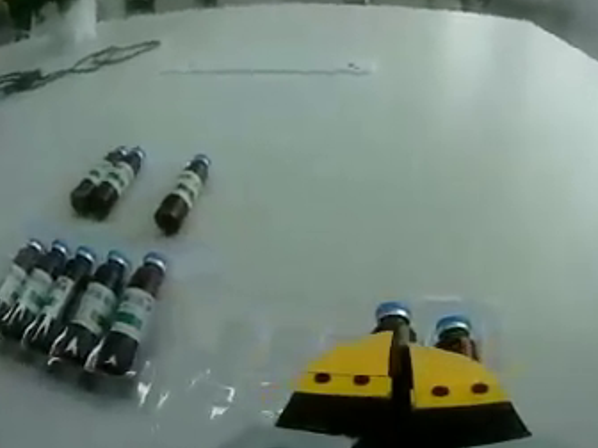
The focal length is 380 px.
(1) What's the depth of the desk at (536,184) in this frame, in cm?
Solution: 23.5
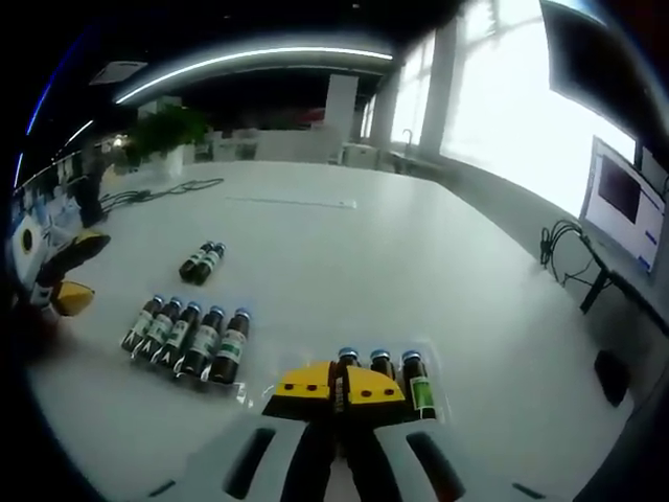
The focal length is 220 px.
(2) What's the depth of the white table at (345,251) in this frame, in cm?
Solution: 31.1
